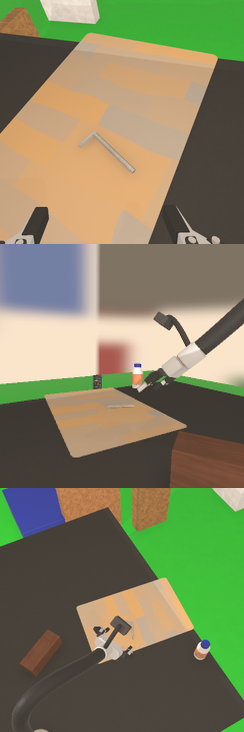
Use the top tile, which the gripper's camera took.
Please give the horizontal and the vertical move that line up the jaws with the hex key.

Right 6 mm, up 15 mm.

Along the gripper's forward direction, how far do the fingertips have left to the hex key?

99 mm.

